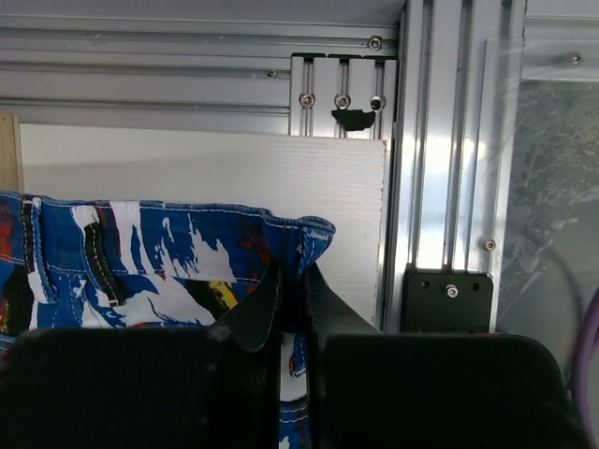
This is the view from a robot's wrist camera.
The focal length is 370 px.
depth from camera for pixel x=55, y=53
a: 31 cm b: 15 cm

a

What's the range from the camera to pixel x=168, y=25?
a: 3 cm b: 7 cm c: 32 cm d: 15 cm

c

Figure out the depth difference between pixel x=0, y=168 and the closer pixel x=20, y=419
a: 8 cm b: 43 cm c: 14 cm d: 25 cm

d

